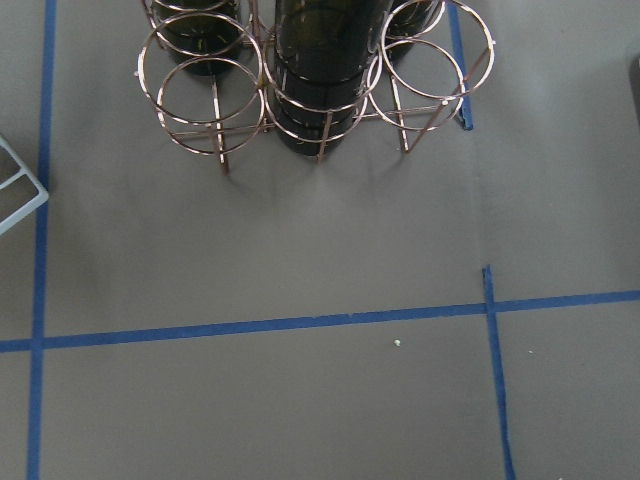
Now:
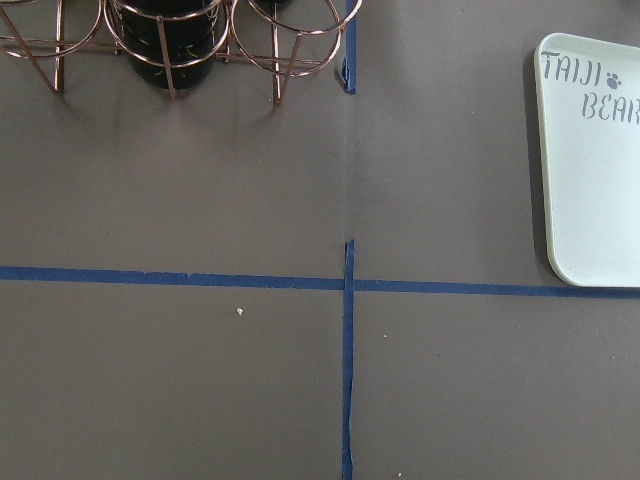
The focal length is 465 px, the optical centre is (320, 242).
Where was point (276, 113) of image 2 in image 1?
[404, 159]
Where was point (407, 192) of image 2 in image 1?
[533, 214]
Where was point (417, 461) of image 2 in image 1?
[575, 465]
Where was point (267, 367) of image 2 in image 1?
[428, 390]
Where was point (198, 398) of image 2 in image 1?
[373, 422]
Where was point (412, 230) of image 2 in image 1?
[543, 249]
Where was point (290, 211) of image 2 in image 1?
[429, 247]
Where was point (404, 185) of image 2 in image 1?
[529, 208]
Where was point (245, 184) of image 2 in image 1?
[386, 228]
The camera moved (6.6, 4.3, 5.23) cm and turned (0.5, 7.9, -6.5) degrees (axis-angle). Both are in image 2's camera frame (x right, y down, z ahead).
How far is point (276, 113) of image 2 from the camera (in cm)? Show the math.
Match in image 1: (404, 159)
Lens distortion: small
Without the rotation = (404, 159) rotated by (-0.5, -7.9, 6.5) degrees = (347, 171)
Disparity in x = 347 - 276 = 71 px
Pixels from centre = 347 - 320 = 27 px
Depth = (focal length * move right - pixels from centre * move ahead) / disparity = (465 * 6.6 - 27 * 5.23) / 71 = (3069 - 141.21) / 71 = 2927.79 / 71 = 41.2 cm
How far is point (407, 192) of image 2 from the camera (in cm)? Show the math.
Match in image 1: (533, 214)
Lens distortion: small
Without the rotation = (533, 214) rotated by (-0.5, -7.9, 6.5) degrees = (461, 239)
Disparity in x = 461 - 407 = 54 px
Pixels from centre = 461 - 320 = 141 px
Depth = (focal length * move right - pixels from centre * move ahead) / disparity = (465 * 6.6 - 141 * 5.23) / 54 = (3069 - 737.43) / 54 = 2331.57 / 54 = 43.2 cm
